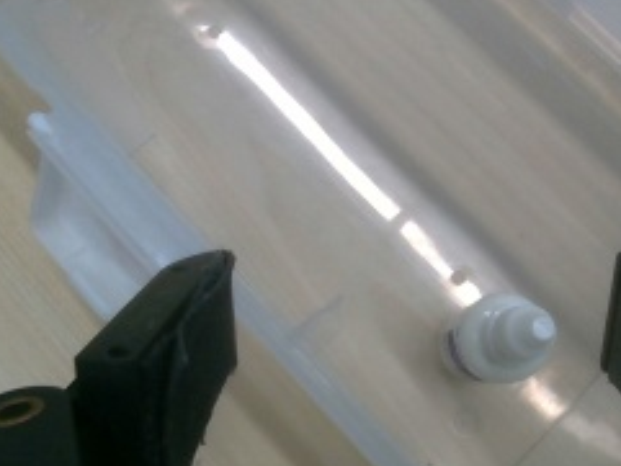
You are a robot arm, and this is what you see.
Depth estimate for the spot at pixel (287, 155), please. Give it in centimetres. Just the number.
25.7
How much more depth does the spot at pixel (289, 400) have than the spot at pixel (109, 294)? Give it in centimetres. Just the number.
4.3
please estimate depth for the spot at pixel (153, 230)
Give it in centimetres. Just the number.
14.8
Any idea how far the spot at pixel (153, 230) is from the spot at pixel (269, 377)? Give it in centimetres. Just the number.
10.8
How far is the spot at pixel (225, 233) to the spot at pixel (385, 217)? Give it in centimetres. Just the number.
7.1
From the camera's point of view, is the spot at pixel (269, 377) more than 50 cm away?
No
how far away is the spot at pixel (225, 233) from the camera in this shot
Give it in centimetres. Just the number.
25.0
